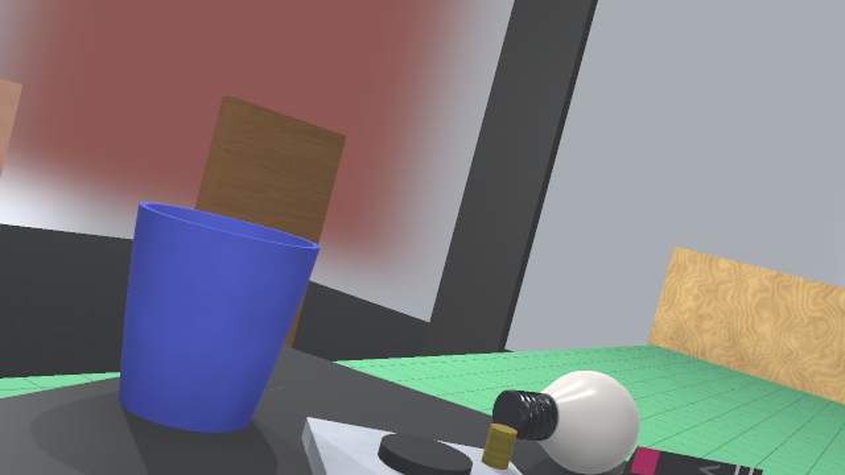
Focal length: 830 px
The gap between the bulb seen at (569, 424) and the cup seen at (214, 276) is 4.7 inches.
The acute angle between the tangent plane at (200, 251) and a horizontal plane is 86 degrees.
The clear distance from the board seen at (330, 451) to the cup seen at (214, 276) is 1.0 inches.
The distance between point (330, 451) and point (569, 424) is 5.7 inches.
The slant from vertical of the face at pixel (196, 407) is 9 degrees.
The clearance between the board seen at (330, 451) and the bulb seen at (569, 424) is 0.4 inches.
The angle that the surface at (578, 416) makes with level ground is 70 degrees.
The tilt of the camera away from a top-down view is 88 degrees.
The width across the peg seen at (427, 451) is 1.7 inches.
